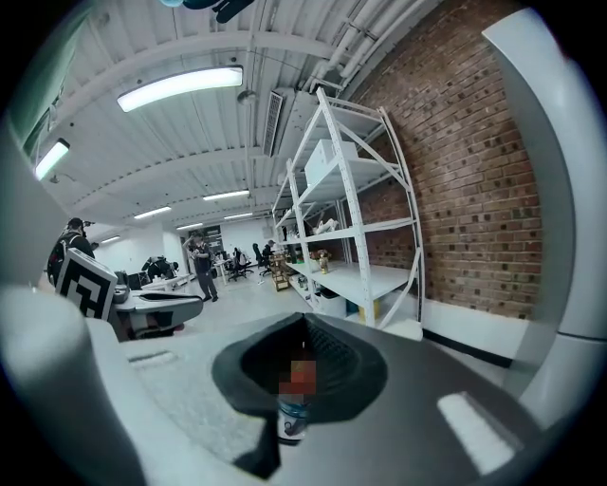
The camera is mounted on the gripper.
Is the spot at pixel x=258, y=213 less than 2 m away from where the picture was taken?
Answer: No.
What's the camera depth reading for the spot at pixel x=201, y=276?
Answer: 2.8 m.
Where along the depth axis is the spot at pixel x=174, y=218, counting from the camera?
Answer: 4.6 m.
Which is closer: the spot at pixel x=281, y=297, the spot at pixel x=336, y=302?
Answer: The spot at pixel x=336, y=302.
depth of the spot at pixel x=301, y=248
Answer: 3.2 m.
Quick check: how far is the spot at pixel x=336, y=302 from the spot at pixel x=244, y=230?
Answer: 5.0 m.
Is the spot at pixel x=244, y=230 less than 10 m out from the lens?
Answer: Yes.
